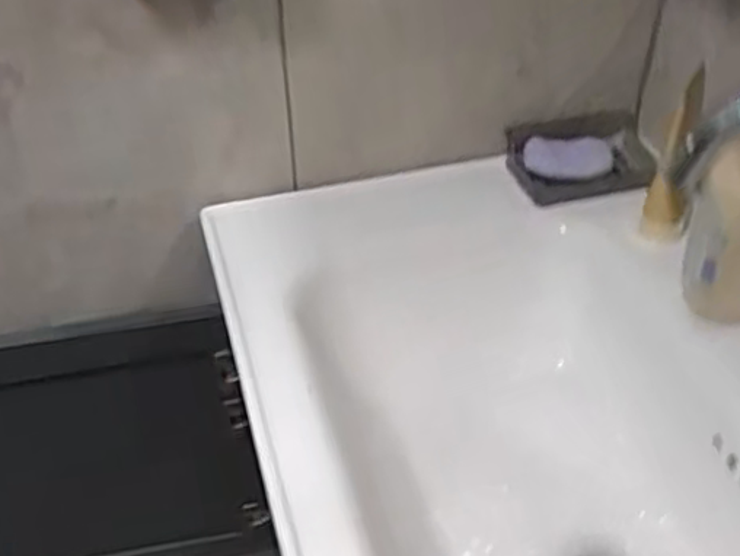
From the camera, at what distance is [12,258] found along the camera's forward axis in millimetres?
839

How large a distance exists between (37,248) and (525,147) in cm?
49.4

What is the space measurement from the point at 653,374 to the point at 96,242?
545 mm

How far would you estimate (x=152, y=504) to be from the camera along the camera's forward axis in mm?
1037

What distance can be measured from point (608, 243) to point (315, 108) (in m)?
0.303

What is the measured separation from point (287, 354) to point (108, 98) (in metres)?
0.285

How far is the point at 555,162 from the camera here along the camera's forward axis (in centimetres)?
87.1

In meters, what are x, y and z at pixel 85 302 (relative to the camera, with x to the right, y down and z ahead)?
(-0.294, 0.026, 0.878)

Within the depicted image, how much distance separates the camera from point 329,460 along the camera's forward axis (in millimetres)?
802

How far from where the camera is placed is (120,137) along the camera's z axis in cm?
80.5

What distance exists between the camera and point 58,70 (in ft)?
2.463

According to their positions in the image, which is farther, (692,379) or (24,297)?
(24,297)

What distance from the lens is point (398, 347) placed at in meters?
0.831

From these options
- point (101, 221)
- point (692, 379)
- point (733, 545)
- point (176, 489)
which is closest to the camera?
point (733, 545)

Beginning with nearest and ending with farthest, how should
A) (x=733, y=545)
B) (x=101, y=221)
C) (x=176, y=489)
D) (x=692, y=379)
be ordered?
(x=733, y=545), (x=692, y=379), (x=101, y=221), (x=176, y=489)

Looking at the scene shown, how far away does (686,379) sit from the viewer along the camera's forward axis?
75.4cm

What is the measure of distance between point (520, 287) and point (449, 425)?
15.0 centimetres

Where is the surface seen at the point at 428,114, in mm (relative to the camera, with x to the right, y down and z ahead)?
(57, -158, 871)

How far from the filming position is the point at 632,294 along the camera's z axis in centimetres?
79.7

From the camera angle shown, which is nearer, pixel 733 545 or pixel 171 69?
pixel 733 545

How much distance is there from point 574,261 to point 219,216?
34.6 cm

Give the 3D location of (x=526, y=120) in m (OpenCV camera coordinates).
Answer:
(0.158, -0.157, 0.903)

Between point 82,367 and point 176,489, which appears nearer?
point 82,367
